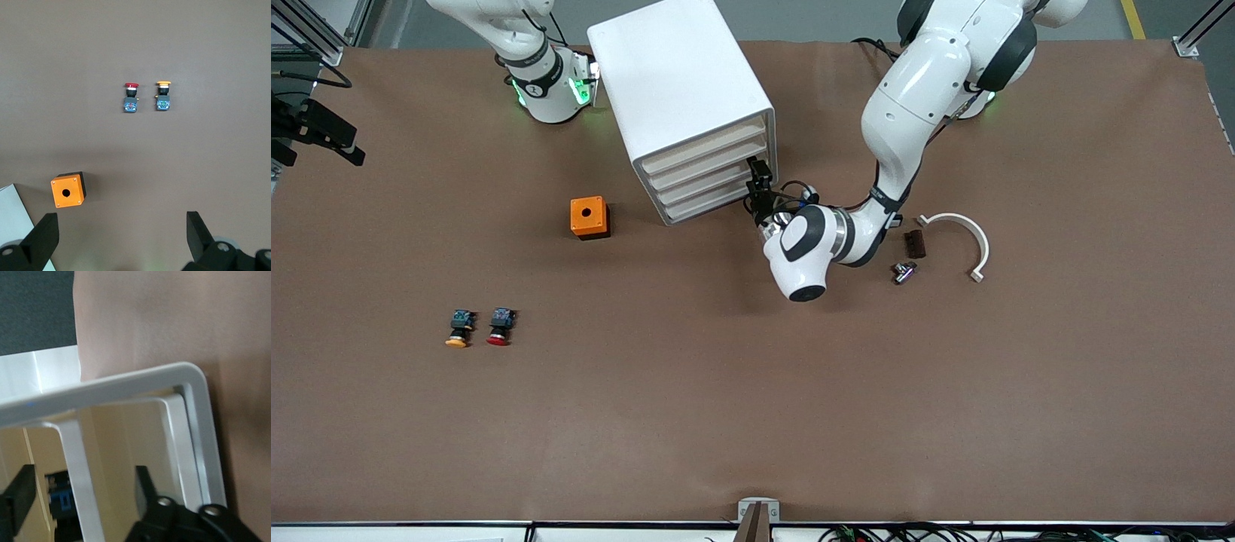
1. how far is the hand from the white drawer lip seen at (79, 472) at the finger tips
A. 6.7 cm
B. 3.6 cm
B.
